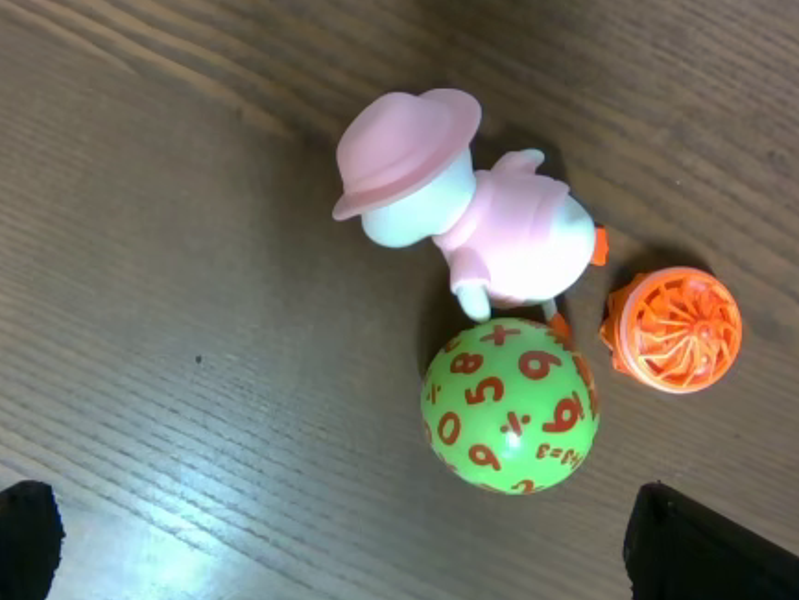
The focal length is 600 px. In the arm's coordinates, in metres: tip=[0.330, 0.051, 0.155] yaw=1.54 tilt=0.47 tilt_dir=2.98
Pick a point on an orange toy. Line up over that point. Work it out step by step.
Orange toy: pixel (670, 331)
Spot straight below the gripper: (302, 384)
Offset right in the image ≈ 0.149 m
Offset up in the image ≈ 0.026 m
Image right, in the arm's axes = (cos(yaw), sin(yaw)) = (cos(1.54), sin(1.54)) = (0.031, 1.000)
Image up, in the arm's axes = (-sin(yaw), cos(yaw)) = (-1.000, 0.031)
Move = offset right × image right + offset up × image up = 0.149 × (0.031, 1.000) + 0.026 × (-1.000, 0.031) = (-0.021, 0.150) m
Target = tip + move = (0.330, 0.051) + (-0.021, 0.150) = (0.309, 0.201) m
Distance to move = √((-0.021)² + 0.150²) = 0.151 m
Lined up before moving (within 0.02 m)? 0.151 ≥ 0.02, so no
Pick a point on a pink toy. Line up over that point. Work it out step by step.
Pink toy: pixel (519, 239)
Spot straight below the gripper: (302, 384)
Offset right in the image ≈ 0.078 m
Offset up in the image ≈ 0.060 m
Image right, in the arm's axes = (cos(yaw), sin(yaw)) = (cos(1.54), sin(1.54)) = (0.031, 1.000)
Image up, in the arm's axes = (-sin(yaw), cos(yaw)) = (-1.000, 0.031)
Move = offset right × image right + offset up × image up = 0.078 × (0.031, 1.000) + 0.060 × (-1.000, 0.031) = (-0.058, 0.080) m
Target = tip + move = (0.330, 0.051) + (-0.058, 0.080) = (0.272, 0.131) m
Distance to move = √((-0.058)² + 0.080²) = 0.099 m
Lined up before moving (within 0.02 m)? 0.099 ≥ 0.02, so no
